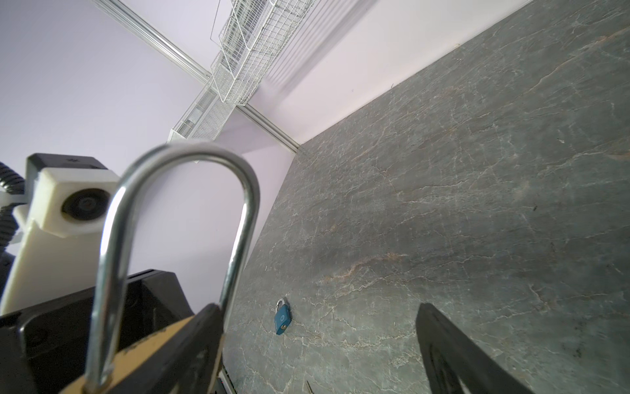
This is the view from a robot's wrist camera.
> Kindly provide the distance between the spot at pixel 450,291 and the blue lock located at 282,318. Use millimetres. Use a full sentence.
The blue lock located at 282,318 lies at a distance from the spot at pixel 450,291 of about 315 mm.
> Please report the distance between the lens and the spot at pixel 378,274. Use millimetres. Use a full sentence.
The camera sees the spot at pixel 378,274 at a depth of 325 mm.
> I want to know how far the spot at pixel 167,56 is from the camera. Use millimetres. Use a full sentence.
In camera coordinates, the spot at pixel 167,56 has a depth of 770 mm.
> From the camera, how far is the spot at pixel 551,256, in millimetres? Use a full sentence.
The estimated depth of the spot at pixel 551,256 from the camera is 196 mm.
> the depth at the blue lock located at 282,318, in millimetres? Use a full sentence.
The distance between the lens and the blue lock located at 282,318 is 431 mm.
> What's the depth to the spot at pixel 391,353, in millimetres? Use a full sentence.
In camera coordinates, the spot at pixel 391,353 has a depth of 259 mm.
